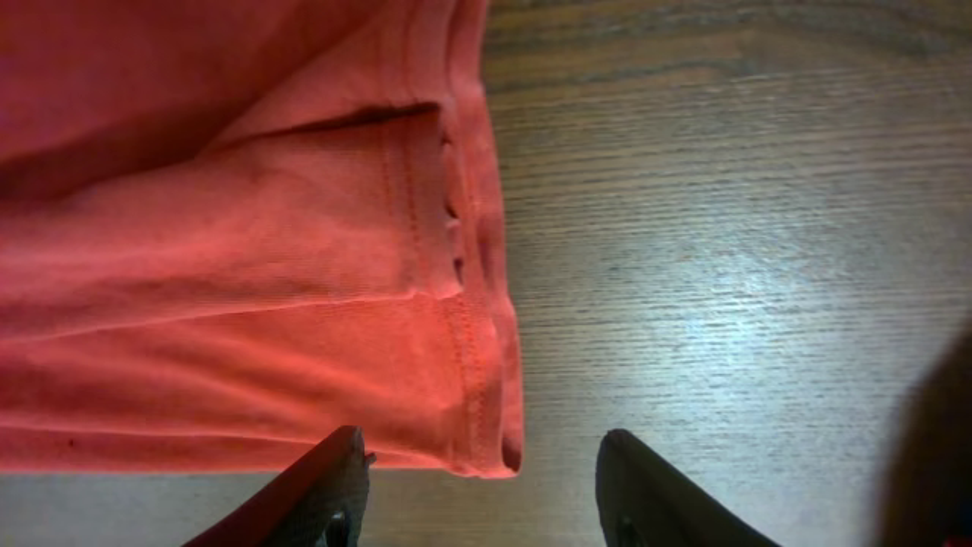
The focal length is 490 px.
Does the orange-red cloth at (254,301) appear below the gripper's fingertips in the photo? no
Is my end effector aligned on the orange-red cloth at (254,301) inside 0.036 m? no
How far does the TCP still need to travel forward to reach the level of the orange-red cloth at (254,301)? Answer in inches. 2.4
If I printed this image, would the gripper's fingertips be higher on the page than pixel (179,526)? yes
